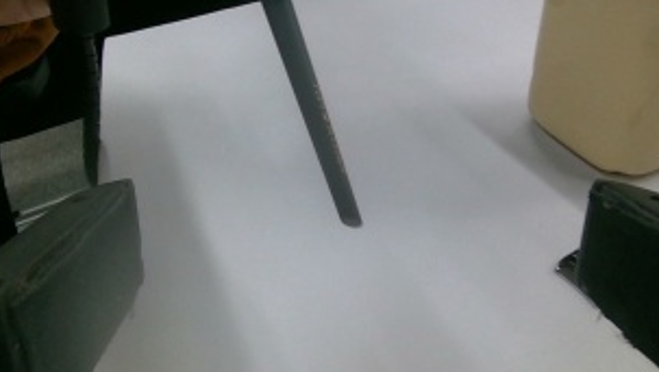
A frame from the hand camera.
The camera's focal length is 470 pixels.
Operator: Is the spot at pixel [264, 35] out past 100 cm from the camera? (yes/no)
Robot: no
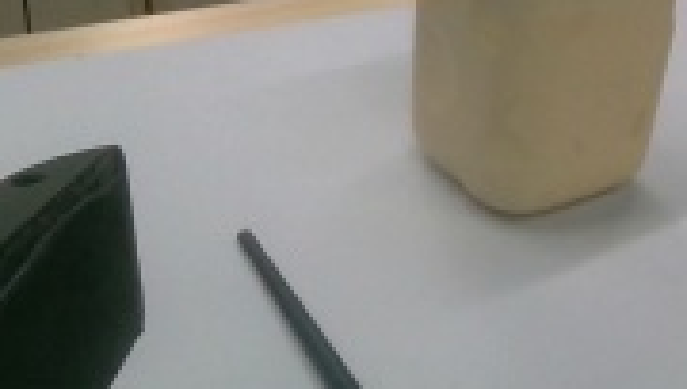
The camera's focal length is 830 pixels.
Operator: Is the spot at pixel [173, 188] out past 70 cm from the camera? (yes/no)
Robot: no
